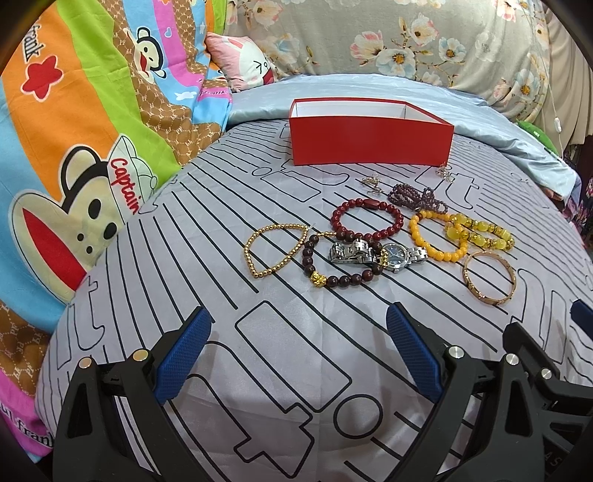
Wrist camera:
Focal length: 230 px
How far into the scene is the red box located at (371, 139), counting from the camera in meters? Answer in JSON.
=> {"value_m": 0.260}
Of the two, the bed located at (185, 230) and the watch located at (374, 256), which is closest to the camera? Answer in JSON.
=> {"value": "watch"}
How far away does pixel (204, 126) sit from the point where this was shot in meters? Answer in JSON.
=> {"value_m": 0.452}
How far does the camera sit from pixel (182, 409) in meters? Answer in JSON.
=> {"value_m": 0.091}
How distant is the bed located at (185, 230) from the watch located at (374, 256) in meters? Answer in JSON.
=> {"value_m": 0.177}
Tell me if pixel (480, 270) is farther away than pixel (244, 433). Answer in JSON.
=> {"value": true}
How much distance separates the camera from pixel (299, 88) in meters? Answer in JSON.
=> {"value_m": 0.693}
Can you tell if pixel (131, 228) is more than 0.1 m away from the camera? Answer in JSON.
=> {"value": true}
